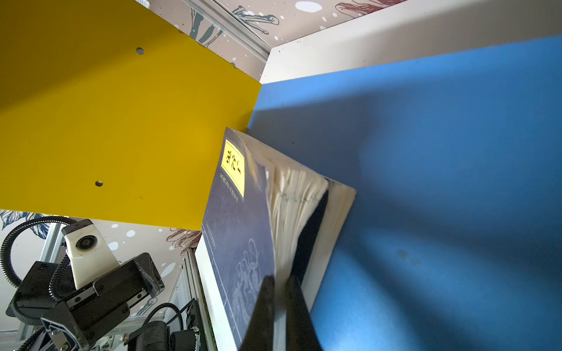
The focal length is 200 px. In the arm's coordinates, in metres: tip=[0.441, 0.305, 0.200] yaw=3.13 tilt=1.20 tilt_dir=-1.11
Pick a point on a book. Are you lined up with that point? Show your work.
Book: at (278, 210)
Where the gripper would land if it went straight down: (328, 285)
Gap right in the image: about 0.016 m (measured in the arm's xy plane; from this camera angle, the point appears left of the landing spot)
Gap up in the image: about 0.028 m
Image right, in the arm's axes = (cos(yaw), sin(yaw)) = (cos(3.13), sin(3.13)) = (-1.000, 0.012)
Image up, in the arm's axes = (-sin(yaw), cos(yaw)) = (-0.012, -1.000)
Move = gap right * image right + gap up * image up = 0.016 * (-1.000, 0.012) + 0.028 * (-0.012, -1.000) = (-0.016, -0.028) m
Goal = tip + move = (0.441, 0.305) + (-0.016, -0.028) = (0.425, 0.277) m
Length of the move = sqrt((-0.016)^2 + (-0.028)^2) = 0.032 m
Lined up (within 0.02 m)? 0.032 >= 0.02, so no
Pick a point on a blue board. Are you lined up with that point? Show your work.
Blue board: at (438, 133)
Where the gripper would land if it went straight down: (328, 285)
Gap right in the image: about 0.075 m
Gap up in the image: about 0.057 m
Image right, in the arm's axes = (cos(yaw), sin(yaw)) = (cos(3.13), sin(3.13)) = (-1.000, 0.012)
Image up, in the arm's axes = (-sin(yaw), cos(yaw)) = (-0.012, -1.000)
Move = gap right * image right + gap up * image up = 0.075 * (-1.000, 0.012) + 0.057 * (-0.012, -1.000) = (-0.076, -0.056) m
Goal = tip + move = (0.441, 0.305) + (-0.076, -0.056) = (0.365, 0.249) m
Length of the move = sqrt((-0.076)^2 + (-0.056)^2) = 0.094 m
Lined up (within 0.02 m)? 0.094 >= 0.02, so no
